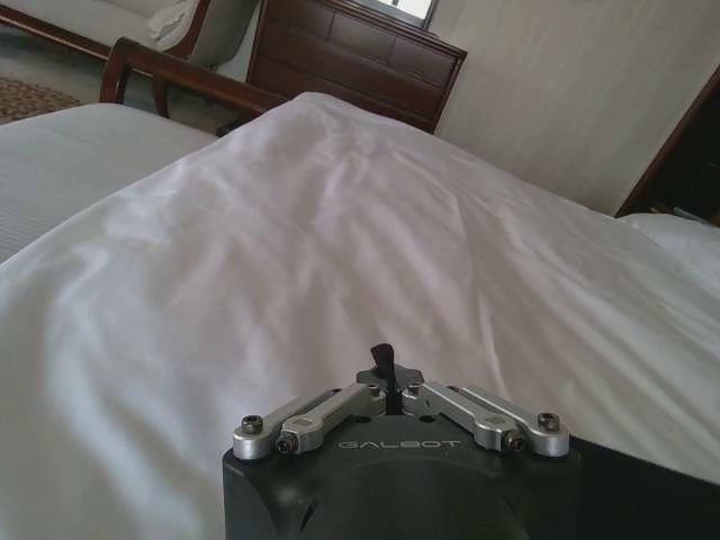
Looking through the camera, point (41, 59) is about 2.6 meters away.
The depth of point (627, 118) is 3.0 meters.
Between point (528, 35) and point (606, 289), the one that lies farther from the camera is point (528, 35).
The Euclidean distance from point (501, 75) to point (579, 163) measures 0.8 meters.
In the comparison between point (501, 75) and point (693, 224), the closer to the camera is point (693, 224).
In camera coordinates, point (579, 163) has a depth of 3.1 meters.
